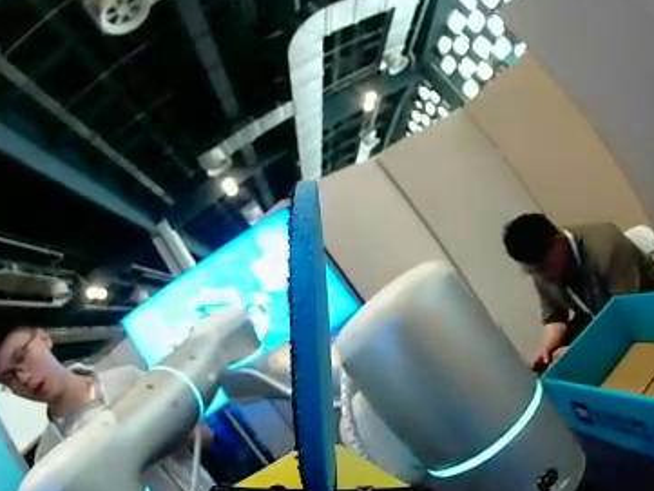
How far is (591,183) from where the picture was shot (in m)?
1.853

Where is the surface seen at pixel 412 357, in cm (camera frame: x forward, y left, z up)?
(20.3, -4.8, -6.2)

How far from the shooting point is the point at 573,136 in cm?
181.6

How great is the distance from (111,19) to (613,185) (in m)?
4.680

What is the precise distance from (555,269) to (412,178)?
1.268 m

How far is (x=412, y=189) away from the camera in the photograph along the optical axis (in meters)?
2.313

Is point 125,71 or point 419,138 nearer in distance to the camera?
point 419,138

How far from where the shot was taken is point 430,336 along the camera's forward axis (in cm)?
20.4

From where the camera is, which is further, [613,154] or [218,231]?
[218,231]

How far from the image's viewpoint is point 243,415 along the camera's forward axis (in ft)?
6.626

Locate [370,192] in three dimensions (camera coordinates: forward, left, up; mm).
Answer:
(2230, -254, 312)

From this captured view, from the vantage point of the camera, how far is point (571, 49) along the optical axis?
115.9cm

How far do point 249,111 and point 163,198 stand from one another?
91.01 inches

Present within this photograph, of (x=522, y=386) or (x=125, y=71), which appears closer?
(x=522, y=386)

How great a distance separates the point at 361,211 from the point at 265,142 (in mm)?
5774

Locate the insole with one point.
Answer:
(314,317)

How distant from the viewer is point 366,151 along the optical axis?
8.344 metres

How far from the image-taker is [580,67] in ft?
3.855
